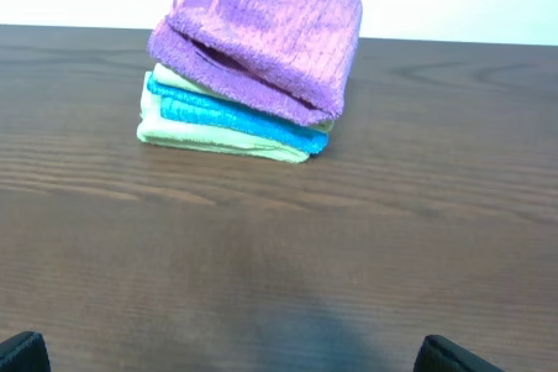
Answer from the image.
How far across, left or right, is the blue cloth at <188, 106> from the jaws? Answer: left by 33 mm
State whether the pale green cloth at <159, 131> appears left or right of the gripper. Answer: left
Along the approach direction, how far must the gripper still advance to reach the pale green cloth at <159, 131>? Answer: approx. 273 mm
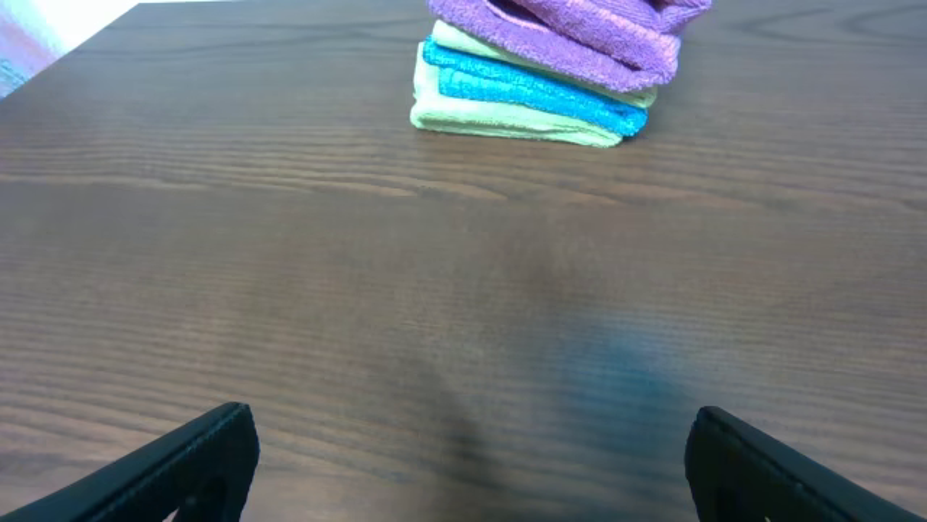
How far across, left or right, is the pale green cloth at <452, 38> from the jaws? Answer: left by 9 mm
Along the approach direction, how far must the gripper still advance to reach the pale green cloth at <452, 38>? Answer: approx. 266 mm
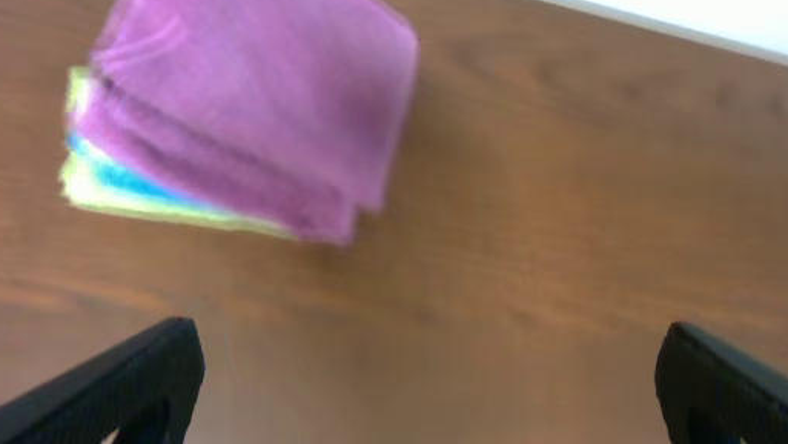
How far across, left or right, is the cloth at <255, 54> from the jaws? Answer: left by 88 mm
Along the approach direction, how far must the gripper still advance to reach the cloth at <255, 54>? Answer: approx. 190 mm
